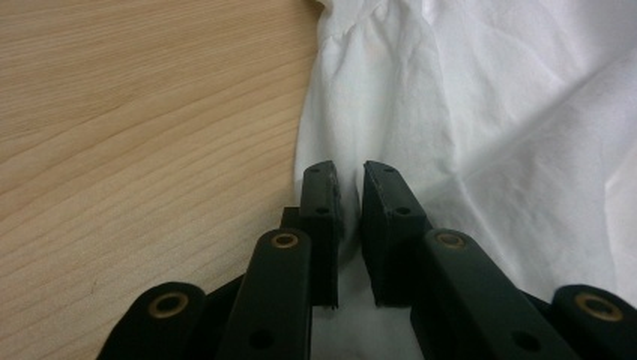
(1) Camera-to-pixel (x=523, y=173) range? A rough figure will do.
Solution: 13 centimeters
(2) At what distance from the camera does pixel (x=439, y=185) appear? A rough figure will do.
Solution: 12 centimeters
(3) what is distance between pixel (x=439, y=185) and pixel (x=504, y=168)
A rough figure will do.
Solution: 3 centimeters
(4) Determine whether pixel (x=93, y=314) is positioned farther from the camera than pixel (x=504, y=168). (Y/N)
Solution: N
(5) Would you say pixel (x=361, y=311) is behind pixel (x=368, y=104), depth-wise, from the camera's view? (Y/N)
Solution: N
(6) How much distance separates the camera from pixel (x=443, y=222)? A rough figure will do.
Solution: 11 centimeters
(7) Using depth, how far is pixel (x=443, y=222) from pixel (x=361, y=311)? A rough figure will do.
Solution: 5 centimeters
